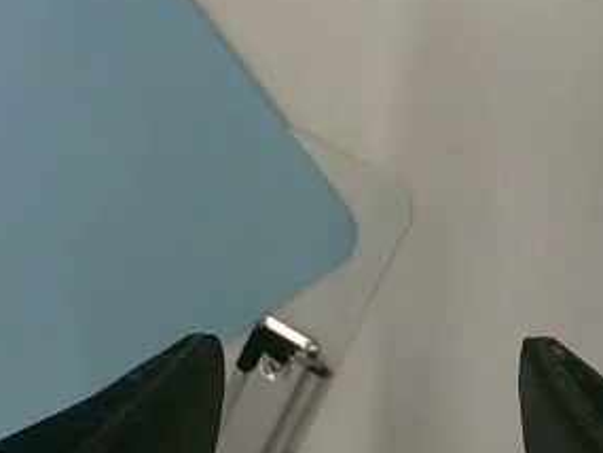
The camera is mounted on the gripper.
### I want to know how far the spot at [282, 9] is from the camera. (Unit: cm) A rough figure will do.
About 25 cm

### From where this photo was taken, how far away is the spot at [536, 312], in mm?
About 246 mm

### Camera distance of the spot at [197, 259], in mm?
About 273 mm

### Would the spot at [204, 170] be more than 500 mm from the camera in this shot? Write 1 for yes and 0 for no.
0

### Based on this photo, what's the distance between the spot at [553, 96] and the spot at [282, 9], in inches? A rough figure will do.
About 3 in

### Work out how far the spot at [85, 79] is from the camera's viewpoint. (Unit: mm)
About 269 mm

